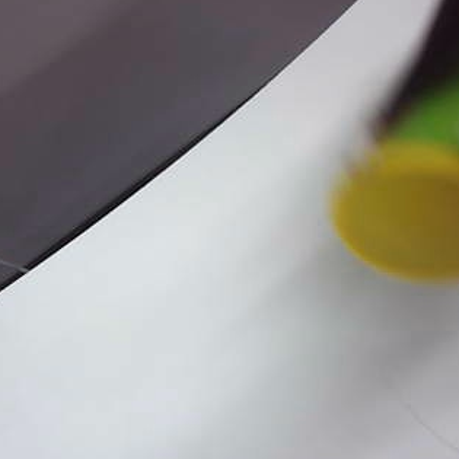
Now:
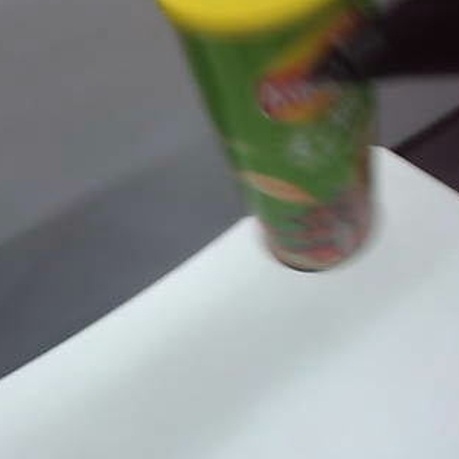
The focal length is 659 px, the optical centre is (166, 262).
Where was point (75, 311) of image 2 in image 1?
[139, 140]
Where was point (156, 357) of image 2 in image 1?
[224, 234]
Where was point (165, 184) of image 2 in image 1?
out of view
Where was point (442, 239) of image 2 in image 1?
out of view
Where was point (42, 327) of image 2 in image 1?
[105, 161]
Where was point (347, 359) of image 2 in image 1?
out of view
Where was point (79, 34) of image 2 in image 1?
out of view
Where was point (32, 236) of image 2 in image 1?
[77, 57]
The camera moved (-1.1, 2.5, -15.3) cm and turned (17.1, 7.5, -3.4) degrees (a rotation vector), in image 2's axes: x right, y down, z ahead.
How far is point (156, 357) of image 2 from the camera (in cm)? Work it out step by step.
Same point in image 1: (224, 234)
Lens distortion: small
Corrected for the turn = (224, 234) rotated by (-17.1, -7.5, 3.4) degrees = (133, 435)
Shift in y = 435 - 357 = 78 px
Pixels from centre = 435 - 262 = 173 px
Depth = (focal length * move down - pixels from centre * move ahead) / shift = (659 * 2.5 - 173 * (-15.3)) / 78 = (1647.5 - (-2646.9)) / 78 = 4294.4 / 78 = 55.1 cm
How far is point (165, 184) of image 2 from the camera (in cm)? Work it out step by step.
Same point in image 1: out of view, so can't triangulate
Depth by eye ~ 112.3 cm
